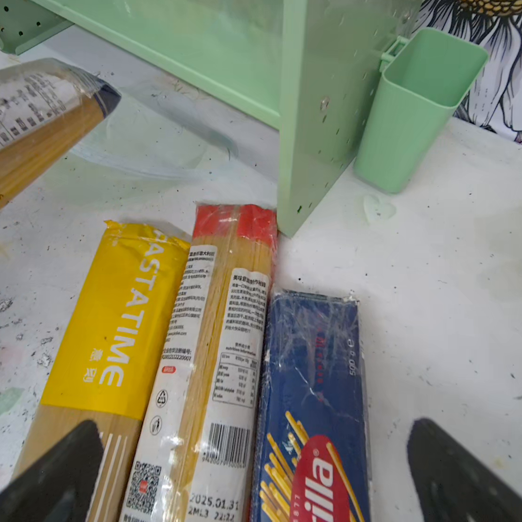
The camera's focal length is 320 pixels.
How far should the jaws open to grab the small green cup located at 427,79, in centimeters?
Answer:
That'd be about 5.7cm.
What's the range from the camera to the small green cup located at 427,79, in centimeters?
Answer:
Close to 29.5cm.
